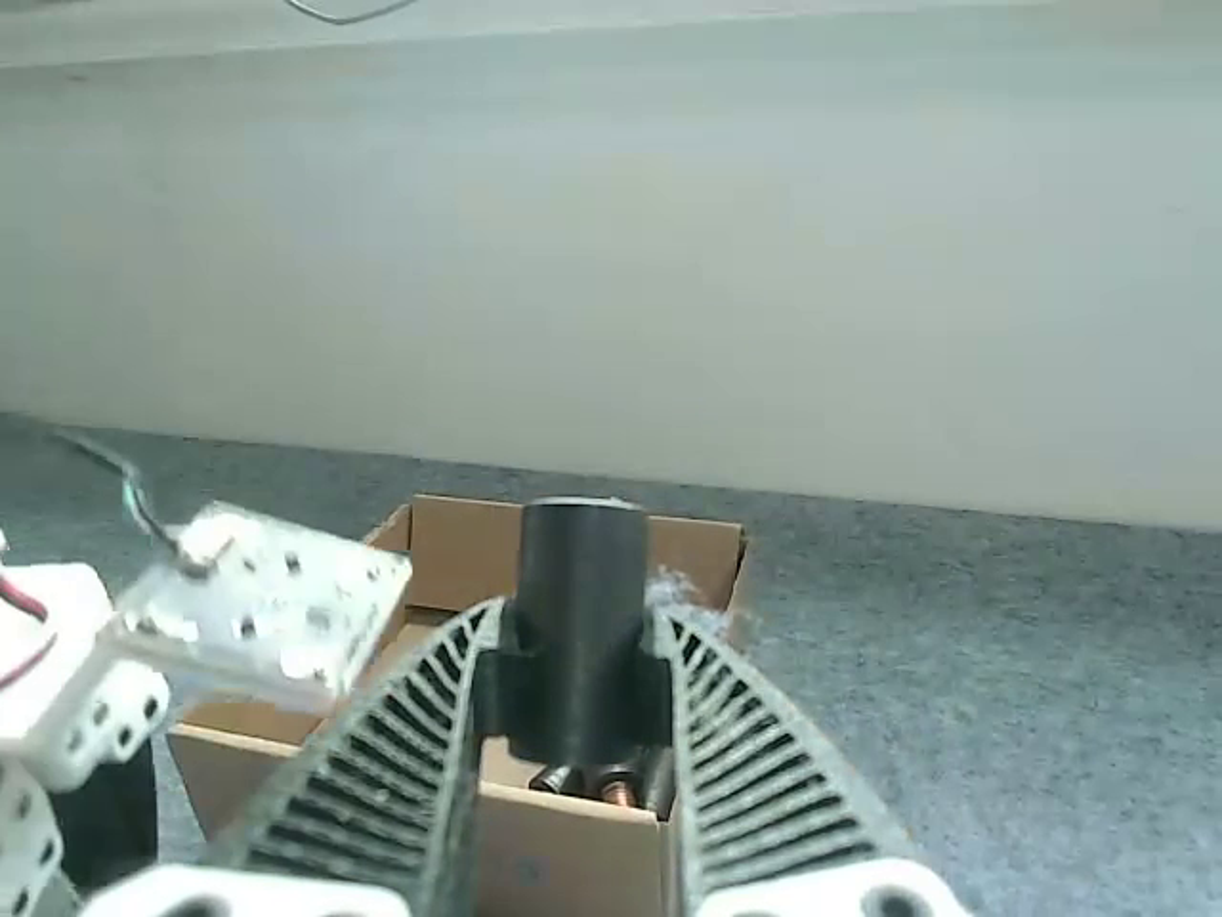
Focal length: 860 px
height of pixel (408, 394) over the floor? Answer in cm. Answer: 4.3
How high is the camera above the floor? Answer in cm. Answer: 22.5
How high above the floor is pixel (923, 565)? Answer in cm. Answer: 0.0
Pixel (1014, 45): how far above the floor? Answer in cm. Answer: 22.1
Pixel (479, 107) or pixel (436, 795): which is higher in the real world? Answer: pixel (479, 107)
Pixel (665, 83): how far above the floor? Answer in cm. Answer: 21.3
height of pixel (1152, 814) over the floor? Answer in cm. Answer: 0.0
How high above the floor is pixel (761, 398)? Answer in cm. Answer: 5.4
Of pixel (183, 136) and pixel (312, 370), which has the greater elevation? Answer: pixel (183, 136)
